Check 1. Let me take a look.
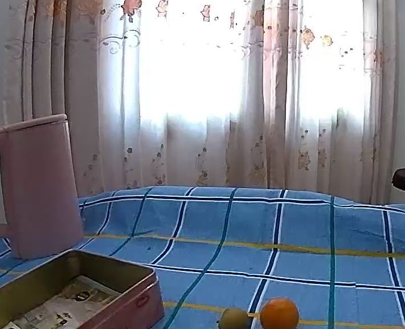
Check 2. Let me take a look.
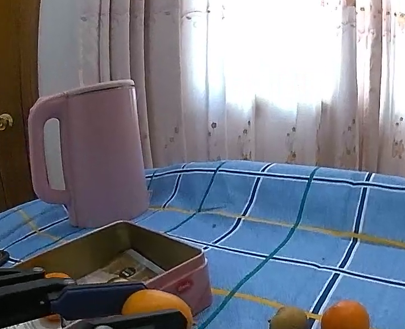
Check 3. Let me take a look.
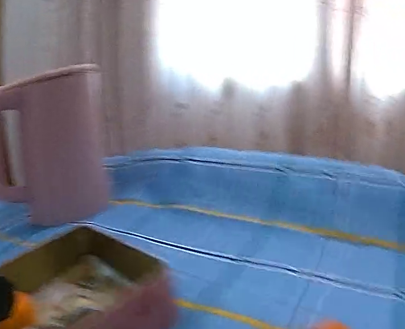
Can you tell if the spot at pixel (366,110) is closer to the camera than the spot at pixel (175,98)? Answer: No.
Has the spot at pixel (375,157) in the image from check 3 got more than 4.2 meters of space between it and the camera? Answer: No.
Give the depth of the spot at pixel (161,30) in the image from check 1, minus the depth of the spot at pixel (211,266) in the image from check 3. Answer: 0.97 meters.
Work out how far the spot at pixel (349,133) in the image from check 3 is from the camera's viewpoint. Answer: ~1.53 meters.
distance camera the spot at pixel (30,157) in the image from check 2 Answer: ~0.49 meters.
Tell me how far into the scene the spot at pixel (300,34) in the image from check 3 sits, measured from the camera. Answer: ~1.35 meters.
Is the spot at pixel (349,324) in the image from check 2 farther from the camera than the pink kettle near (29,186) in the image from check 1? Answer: No.
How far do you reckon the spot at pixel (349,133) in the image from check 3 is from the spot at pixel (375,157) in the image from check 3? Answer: ~0.29 meters.
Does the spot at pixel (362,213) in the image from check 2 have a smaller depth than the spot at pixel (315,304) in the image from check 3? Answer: No.
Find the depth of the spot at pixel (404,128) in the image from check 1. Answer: ~2.32 meters.
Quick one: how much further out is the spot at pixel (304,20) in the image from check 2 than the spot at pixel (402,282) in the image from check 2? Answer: ~1.04 meters.
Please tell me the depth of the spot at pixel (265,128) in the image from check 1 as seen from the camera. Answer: ~1.59 meters.
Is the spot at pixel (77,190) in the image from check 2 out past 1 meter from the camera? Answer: No.
